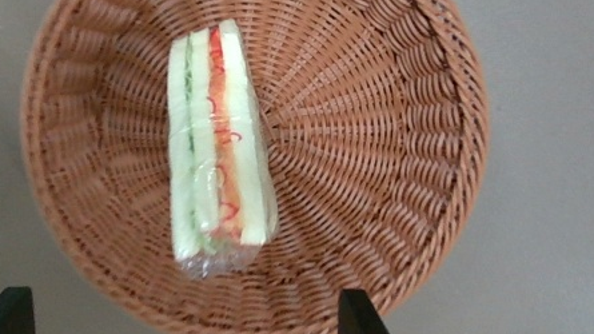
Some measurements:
Distance from the fingertips to the basket at pixel (386,83): 23.7 centimeters.
Distance from the fingertips to the sandwich at pixel (218,151): 12.7 centimeters.
